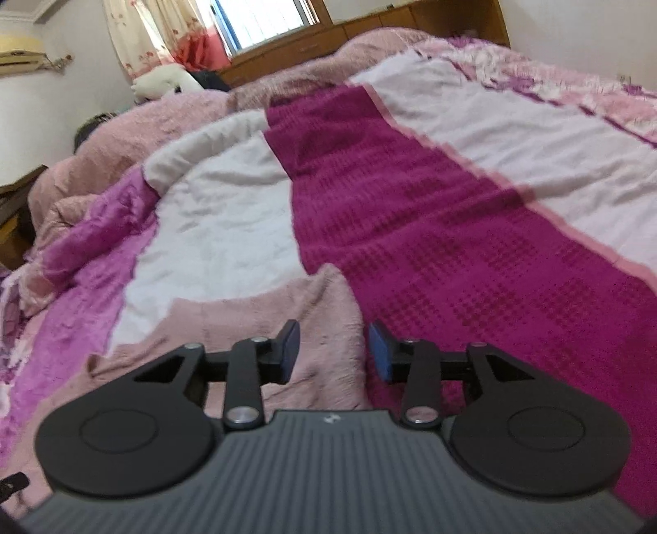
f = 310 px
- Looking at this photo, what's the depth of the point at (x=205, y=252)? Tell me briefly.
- That's 0.353 m.
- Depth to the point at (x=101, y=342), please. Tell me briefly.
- Somewhere near 0.308 m.
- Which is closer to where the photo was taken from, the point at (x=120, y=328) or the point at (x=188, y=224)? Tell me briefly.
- Pretty sure it's the point at (x=120, y=328).
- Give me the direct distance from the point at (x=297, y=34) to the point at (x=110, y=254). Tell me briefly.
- About 2.152 m apart.
